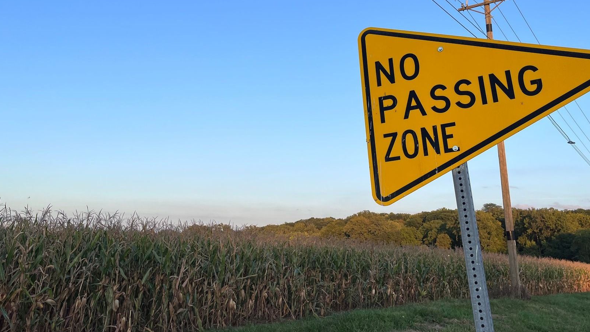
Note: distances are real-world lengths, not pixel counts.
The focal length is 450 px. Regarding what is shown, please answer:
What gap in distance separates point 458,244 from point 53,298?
44573 mm

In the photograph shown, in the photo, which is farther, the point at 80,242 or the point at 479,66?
the point at 80,242

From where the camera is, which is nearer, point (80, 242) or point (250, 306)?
point (80, 242)

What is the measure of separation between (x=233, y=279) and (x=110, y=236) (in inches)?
103

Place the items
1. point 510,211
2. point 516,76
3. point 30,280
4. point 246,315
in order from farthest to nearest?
1. point 510,211
2. point 246,315
3. point 30,280
4. point 516,76

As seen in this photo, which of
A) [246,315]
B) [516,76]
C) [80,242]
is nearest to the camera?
[516,76]

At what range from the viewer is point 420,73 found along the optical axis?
215 centimetres

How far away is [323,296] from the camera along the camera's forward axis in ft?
40.5

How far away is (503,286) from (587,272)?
48.6ft

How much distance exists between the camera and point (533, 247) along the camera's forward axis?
6802 centimetres

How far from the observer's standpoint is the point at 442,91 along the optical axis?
209 centimetres

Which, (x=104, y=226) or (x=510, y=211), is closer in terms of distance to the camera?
(x=104, y=226)

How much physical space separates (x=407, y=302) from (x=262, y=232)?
5927mm

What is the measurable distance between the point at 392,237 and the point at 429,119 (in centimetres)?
4105

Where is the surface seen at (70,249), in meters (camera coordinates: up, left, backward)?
(-1.35, 3.65, -7.35)

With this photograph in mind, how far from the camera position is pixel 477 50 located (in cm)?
208

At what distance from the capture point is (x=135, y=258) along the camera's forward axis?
326 inches

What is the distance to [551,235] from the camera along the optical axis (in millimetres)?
70005

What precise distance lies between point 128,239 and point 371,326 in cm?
471

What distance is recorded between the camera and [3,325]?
6225mm

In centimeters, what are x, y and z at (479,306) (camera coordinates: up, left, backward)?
(-61, -81, -198)

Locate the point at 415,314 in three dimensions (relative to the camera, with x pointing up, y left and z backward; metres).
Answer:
(-3.29, -2.67, -10.04)

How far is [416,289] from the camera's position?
52.5 ft
